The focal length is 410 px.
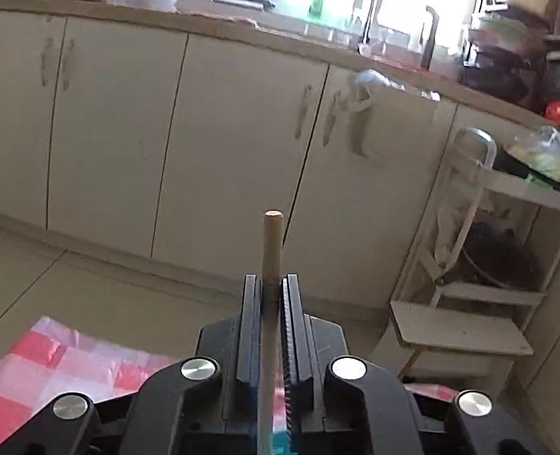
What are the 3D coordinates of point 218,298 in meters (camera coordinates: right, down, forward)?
(-0.187, 0.218, 1.247)

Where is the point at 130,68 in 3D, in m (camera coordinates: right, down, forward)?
(-0.398, -0.416, 0.985)

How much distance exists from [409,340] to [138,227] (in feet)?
2.649

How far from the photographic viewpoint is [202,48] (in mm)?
966

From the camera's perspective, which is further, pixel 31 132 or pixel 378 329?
pixel 378 329

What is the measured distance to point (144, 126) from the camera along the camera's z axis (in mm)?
1047

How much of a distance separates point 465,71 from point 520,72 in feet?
0.735

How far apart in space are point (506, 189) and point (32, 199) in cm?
133.4

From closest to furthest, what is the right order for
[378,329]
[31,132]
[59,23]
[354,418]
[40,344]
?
[354,418] → [40,344] → [59,23] → [31,132] → [378,329]

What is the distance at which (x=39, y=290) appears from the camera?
101.9 centimetres

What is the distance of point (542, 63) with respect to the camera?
50.34 inches

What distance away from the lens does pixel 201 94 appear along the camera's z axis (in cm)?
101.2

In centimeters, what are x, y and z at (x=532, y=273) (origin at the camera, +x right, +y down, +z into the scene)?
(70.5, 14.5, 99.9)

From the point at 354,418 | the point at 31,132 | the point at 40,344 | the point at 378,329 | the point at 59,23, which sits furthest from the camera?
the point at 378,329

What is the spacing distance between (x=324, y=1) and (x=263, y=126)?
741mm

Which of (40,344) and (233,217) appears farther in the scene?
(233,217)

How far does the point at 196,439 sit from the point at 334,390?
0.097 feet

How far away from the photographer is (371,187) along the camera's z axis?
3.606 ft

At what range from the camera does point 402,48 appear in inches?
56.82

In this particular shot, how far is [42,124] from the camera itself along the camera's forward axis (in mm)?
1042

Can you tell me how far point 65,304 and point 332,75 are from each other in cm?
94.0

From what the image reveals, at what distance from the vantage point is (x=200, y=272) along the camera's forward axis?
1.226m

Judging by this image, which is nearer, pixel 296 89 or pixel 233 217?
pixel 296 89
